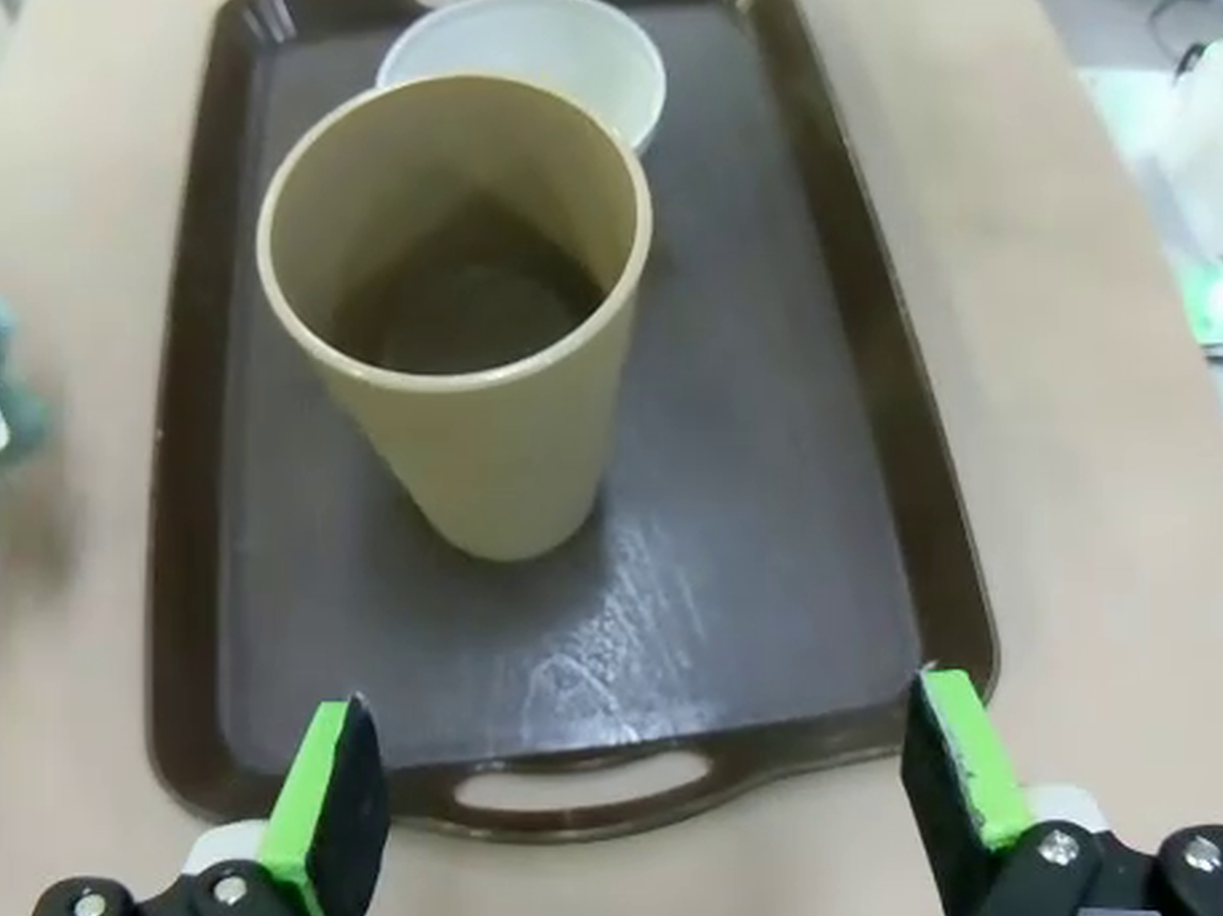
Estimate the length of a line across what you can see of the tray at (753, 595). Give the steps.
Physical span: about 29.1 cm
Opposite edges: (164, 380), (924, 380)
Span in pixels = 924 - 164 = 760 px
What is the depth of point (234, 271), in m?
0.40
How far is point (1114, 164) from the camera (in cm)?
43.4
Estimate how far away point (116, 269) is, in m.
0.41
